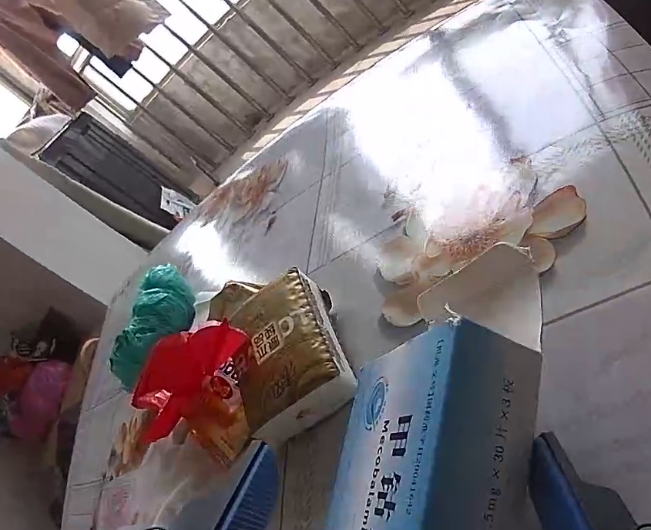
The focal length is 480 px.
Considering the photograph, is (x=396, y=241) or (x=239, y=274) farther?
(x=239, y=274)

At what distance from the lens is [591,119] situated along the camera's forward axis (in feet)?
0.66

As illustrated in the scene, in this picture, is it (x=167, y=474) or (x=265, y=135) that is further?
(x=265, y=135)

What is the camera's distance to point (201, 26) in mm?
2088

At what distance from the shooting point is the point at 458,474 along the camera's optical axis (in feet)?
0.30

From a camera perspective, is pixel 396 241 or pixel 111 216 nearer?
pixel 396 241

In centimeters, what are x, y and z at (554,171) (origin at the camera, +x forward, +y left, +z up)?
(20.1, -10.5, 4.7)

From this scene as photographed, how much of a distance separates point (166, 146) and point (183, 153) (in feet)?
0.38

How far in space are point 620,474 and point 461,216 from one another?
0.15m

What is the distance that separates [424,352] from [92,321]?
1482mm

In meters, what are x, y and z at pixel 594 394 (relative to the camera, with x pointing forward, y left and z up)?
(0.133, -0.087, -0.041)

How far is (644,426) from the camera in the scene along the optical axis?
114 mm

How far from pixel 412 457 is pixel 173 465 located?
24.3 centimetres

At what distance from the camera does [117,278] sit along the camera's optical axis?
4.670 ft

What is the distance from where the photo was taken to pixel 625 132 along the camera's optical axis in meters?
0.18

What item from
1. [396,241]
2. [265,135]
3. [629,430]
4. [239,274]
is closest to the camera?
[629,430]

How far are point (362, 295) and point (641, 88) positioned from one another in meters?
0.19

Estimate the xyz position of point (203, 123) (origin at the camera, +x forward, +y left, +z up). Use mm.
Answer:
(2486, 683, 787)

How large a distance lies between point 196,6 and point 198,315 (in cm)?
214.1

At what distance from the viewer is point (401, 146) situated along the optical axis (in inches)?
12.17

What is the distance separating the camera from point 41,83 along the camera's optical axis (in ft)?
5.25

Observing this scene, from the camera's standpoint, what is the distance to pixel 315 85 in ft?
7.50

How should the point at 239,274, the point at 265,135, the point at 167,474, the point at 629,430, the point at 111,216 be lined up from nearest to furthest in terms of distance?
the point at 629,430
the point at 167,474
the point at 239,274
the point at 111,216
the point at 265,135
